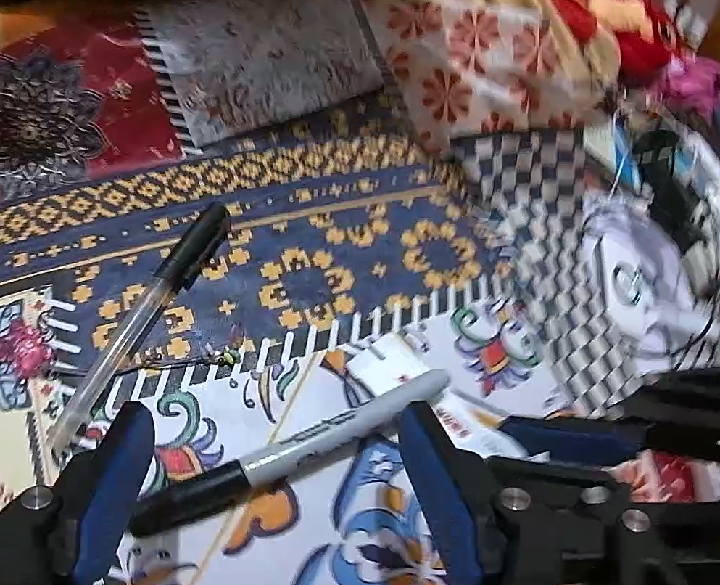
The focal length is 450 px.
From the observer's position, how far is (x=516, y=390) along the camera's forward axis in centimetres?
18.8

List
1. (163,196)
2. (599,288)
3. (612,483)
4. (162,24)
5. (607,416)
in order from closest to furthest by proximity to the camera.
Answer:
(612,483), (607,416), (163,196), (162,24), (599,288)

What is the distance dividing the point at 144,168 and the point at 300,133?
0.12 metres

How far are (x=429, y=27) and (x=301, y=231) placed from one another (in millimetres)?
206

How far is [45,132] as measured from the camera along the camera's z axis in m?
0.23

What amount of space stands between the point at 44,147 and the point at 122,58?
0.268ft

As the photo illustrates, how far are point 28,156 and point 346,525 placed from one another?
29.6cm

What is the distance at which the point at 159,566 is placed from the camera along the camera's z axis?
0.386 feet

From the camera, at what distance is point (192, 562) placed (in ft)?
0.40

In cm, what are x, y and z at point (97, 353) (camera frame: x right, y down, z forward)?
(-10.0, 2.4, 15.0)

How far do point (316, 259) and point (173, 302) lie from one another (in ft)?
0.22

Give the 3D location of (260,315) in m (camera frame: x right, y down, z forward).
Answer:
(-0.040, 0.009, 0.178)

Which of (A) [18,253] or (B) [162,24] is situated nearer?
(A) [18,253]

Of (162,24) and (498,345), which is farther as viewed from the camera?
(162,24)

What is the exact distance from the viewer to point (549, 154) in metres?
0.32

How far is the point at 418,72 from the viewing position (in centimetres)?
29.1

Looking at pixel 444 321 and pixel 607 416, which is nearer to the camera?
pixel 607 416

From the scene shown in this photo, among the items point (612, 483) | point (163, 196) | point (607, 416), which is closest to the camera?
point (612, 483)

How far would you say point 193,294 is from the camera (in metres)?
0.17

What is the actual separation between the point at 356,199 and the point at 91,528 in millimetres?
193

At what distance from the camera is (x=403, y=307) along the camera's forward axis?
0.20m

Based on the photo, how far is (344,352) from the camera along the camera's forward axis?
0.584ft

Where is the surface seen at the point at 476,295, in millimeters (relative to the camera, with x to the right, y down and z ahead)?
(56, 1, 210)
